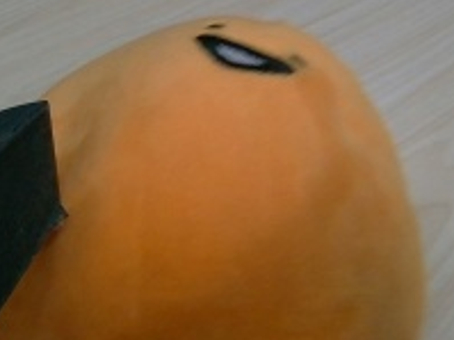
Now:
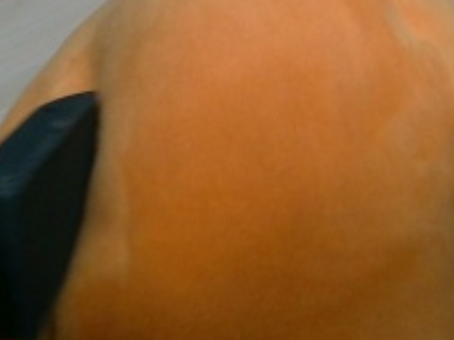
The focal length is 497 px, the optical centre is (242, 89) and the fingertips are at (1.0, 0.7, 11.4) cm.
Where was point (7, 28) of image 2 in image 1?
out of view
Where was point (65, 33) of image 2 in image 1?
[2, 90]
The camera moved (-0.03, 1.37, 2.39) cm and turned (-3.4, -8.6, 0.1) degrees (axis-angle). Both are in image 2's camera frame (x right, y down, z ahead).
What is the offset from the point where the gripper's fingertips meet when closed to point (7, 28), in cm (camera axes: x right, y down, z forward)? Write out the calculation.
In image 1: out of view, so can't triangulate
Depth by eye ≈ 28.0 cm
Right of the camera = (x − centre x) × depth / focal length = (7 − 242) × 28.0 / 497 = -13.2 cm
Down from the camera = (y − centre y) × depth / focal length = (28 − 89) × 28.0 / 497 = -3.4 cm
From the fingertips = (right, down, depth) − fingertips = (-13.2, -3.4, 28.0) − (1.0, 0.7, 11.4) = (-14.2, -4.1, 16.6) cm
If I closed now, would that point be between the fingertips? no
